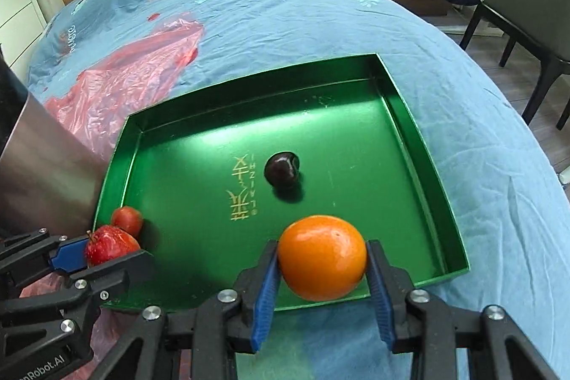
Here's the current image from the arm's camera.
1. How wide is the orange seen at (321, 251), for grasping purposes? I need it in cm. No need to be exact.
4 centimeters
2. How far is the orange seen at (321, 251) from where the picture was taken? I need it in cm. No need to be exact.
10 centimeters
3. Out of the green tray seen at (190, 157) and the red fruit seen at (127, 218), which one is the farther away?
the green tray
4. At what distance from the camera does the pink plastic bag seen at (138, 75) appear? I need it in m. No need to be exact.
0.33 meters
